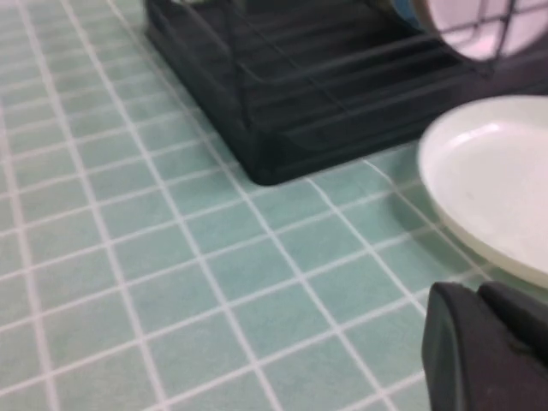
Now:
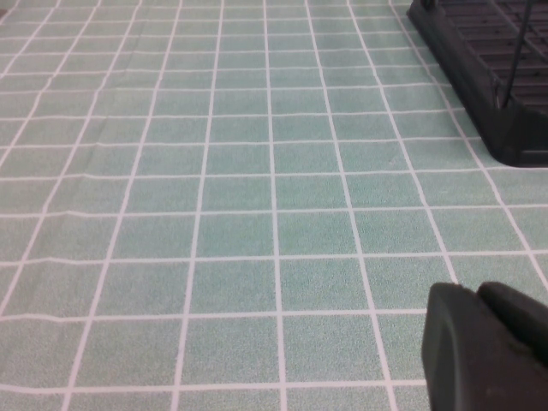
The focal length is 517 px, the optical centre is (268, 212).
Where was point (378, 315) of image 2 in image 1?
[170, 405]
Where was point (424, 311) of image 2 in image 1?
[216, 381]
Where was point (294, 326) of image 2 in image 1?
out of view
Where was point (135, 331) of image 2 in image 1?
out of view
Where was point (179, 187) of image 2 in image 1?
out of view
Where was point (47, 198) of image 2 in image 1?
out of view
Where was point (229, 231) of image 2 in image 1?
out of view
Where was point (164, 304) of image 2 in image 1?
out of view
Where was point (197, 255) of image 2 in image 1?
out of view
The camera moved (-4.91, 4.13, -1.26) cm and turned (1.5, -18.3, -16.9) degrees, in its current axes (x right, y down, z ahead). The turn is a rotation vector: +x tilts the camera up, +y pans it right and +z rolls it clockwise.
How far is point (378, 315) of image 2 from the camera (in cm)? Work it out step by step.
Same point in image 1: (170, 405)
Lens distortion: small
With the camera's turn undone = (170, 405) rotated by (-1.5, 18.3, 16.9) degrees = (281, 403)
Shift in x = 281 - 378 = -97 px
Pixels from centre = 281 - 268 = 13 px
Depth = (focal length · move right - pixels from centre · move ahead) / shift = (517 · (-4.91) - 13 · (-1.26)) / (-97) = (-2538.47 - (-16.38)) / (-97) = -2522.09 / (-97) = 26.0 cm
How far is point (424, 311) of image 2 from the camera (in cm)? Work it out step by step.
Same point in image 1: (216, 381)
Lens distortion: small
With the camera's turn undone = (216, 381) rotated by (-1.5, 18.3, 16.9) degrees = (331, 398)
Shift in x = 331 - 424 = -93 px
Pixels from centre = 331 - 268 = 63 px
Depth = (focal length · move right - pixels from centre · move ahead) / shift = (517 · (-4.91) - 63 · (-1.26)) / (-93) = (-2538.47 - (-79.38)) / (-93) = -2459.09 / (-93) = 26.4 cm
